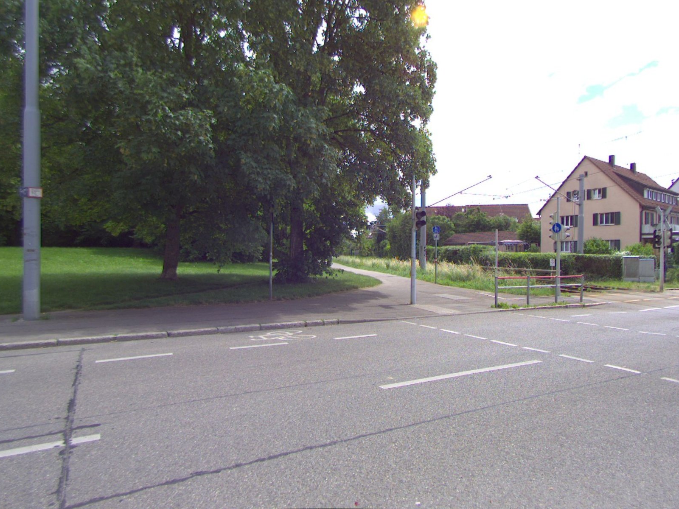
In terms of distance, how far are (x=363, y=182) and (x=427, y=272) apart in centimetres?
1276

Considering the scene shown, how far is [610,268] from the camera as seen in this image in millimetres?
26471

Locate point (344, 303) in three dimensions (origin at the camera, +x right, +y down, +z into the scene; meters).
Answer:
(0.14, 1.37, 12.14)

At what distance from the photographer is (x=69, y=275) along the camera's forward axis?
52.6ft

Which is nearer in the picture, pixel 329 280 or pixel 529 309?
pixel 529 309

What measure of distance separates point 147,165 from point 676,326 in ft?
43.4

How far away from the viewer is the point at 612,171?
158 feet

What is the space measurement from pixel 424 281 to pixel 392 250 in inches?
2158

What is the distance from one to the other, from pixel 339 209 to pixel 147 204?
7546 mm

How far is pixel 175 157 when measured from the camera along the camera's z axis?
946 centimetres

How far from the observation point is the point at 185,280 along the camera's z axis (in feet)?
51.2

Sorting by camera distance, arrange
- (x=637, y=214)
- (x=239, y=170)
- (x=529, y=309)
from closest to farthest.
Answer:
(x=239, y=170) < (x=529, y=309) < (x=637, y=214)

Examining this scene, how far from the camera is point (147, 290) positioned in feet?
42.4

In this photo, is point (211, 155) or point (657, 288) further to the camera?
point (657, 288)

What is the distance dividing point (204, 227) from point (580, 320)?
1053cm

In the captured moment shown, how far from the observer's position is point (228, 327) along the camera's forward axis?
8637 millimetres

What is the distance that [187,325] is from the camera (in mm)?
8343

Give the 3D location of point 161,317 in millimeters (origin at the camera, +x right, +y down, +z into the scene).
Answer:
(-3946, 1353, 9184)

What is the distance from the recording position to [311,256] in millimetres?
16391

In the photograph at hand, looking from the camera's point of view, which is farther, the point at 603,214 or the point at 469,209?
the point at 469,209

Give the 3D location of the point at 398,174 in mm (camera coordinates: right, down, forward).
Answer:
(2213, -2871, 15764)

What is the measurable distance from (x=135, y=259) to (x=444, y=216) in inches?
1809

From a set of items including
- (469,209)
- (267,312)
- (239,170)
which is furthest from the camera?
(469,209)
